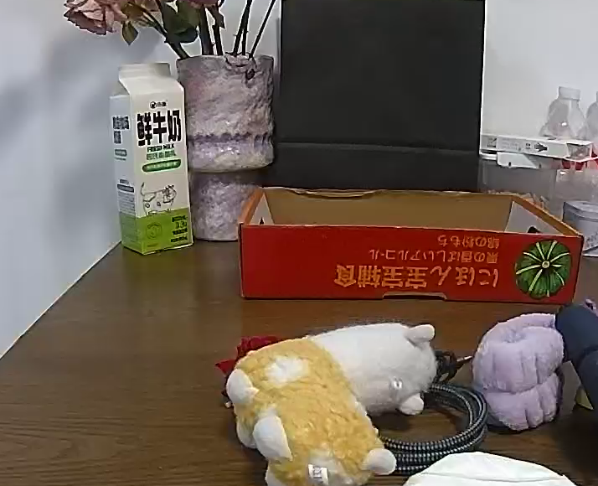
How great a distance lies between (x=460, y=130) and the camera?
29.76 inches

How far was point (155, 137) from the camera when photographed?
729 millimetres

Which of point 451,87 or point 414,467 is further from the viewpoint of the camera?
point 451,87

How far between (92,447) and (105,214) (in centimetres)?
62.5

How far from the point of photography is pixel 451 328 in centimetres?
51.0

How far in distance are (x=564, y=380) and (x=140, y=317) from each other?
35.8cm

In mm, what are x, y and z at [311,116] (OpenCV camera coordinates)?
(13, -159, 768)

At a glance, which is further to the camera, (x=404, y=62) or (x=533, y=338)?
(x=404, y=62)

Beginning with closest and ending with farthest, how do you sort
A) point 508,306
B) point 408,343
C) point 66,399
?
point 408,343, point 66,399, point 508,306

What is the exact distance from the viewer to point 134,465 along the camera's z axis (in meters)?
0.319

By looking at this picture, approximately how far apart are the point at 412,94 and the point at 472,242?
10.66 inches

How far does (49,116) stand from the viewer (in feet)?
2.888

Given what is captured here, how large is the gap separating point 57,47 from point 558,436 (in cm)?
84.0

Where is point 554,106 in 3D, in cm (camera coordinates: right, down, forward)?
(36.4, -21.1, 84.6)

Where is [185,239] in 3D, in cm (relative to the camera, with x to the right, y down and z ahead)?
(-14.2, -0.7, 77.7)

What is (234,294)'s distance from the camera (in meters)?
0.595

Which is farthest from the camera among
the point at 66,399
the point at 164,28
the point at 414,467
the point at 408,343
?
the point at 164,28

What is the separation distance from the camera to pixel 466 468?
283 mm

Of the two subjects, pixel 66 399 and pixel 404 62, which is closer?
pixel 66 399

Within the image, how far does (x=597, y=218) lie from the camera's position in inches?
29.69

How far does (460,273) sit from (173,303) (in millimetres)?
267

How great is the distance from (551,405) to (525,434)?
0.96 inches

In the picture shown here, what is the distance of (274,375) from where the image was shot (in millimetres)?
306
